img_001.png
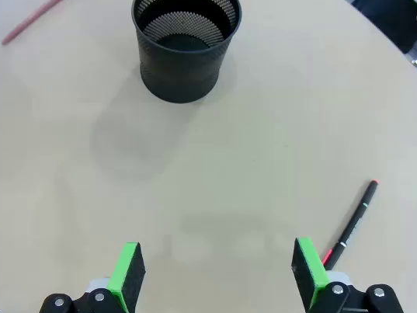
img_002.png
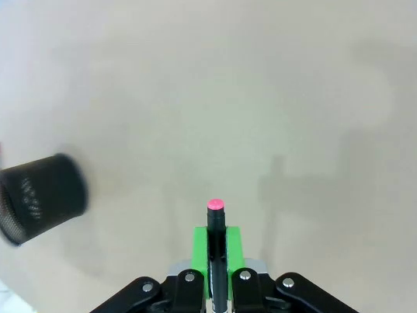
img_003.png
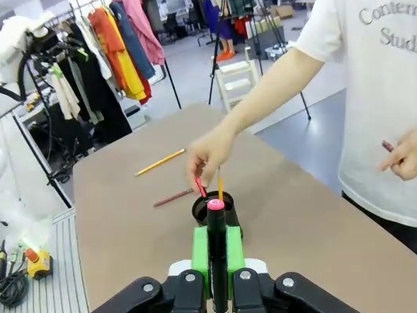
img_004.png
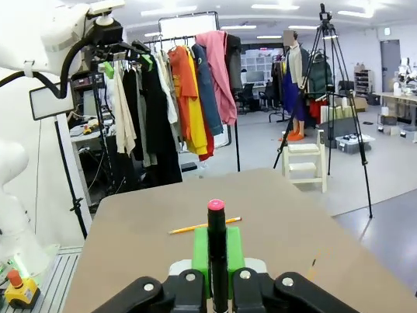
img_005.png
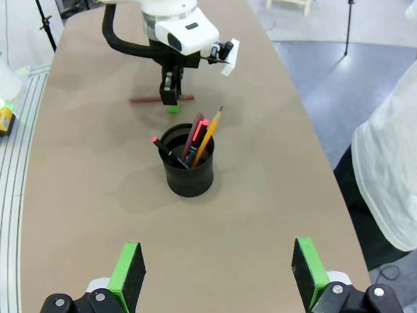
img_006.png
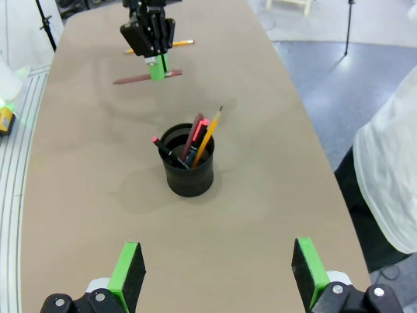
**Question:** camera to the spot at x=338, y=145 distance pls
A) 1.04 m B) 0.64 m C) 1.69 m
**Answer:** C

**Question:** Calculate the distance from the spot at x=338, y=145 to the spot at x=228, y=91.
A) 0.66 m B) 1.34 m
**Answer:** B

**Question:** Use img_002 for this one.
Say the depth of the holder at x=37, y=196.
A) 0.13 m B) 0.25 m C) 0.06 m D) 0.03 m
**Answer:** B

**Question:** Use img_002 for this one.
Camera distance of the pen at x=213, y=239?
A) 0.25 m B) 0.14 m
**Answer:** B

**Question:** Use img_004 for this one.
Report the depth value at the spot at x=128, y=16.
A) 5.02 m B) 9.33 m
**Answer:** A

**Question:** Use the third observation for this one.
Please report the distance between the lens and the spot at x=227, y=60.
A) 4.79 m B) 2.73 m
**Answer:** A

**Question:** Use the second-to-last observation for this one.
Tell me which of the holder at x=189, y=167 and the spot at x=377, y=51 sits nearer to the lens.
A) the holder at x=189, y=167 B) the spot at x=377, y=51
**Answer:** A

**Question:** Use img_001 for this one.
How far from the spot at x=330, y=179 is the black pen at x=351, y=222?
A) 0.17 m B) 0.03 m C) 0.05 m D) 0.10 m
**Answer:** C

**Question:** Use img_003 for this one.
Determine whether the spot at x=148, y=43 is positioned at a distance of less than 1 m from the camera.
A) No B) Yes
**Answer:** A

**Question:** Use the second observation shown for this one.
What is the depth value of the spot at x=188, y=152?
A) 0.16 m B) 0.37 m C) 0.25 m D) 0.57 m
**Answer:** C

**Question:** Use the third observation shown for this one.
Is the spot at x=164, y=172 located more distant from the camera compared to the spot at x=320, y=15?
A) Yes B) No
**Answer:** A

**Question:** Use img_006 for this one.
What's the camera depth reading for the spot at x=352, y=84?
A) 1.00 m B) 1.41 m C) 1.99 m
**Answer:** C

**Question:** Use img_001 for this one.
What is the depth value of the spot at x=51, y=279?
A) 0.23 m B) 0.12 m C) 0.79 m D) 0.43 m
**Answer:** A

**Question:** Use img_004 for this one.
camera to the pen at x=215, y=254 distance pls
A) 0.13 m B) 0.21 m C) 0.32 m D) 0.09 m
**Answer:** A

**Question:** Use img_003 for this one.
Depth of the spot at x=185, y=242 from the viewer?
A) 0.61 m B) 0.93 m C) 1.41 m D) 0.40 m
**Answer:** A

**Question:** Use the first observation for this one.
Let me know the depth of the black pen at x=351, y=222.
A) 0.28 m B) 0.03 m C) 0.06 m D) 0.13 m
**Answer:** A

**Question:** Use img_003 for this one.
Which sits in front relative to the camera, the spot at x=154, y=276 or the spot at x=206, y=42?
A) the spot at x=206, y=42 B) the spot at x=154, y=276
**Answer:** B

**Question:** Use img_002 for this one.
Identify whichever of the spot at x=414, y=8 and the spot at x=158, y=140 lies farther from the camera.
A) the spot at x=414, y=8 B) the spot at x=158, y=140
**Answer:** B

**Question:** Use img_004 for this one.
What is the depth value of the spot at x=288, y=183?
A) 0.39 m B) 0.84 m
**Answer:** B

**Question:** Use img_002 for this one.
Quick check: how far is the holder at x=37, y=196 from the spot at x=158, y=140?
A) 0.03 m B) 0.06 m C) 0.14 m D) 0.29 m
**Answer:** C

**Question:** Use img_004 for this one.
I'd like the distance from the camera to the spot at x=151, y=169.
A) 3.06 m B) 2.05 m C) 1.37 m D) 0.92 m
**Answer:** B

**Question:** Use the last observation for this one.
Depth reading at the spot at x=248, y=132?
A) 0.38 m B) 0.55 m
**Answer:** B

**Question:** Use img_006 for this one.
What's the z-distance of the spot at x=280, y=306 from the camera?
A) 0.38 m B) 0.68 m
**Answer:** A

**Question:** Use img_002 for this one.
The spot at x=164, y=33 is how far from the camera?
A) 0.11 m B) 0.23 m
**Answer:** B

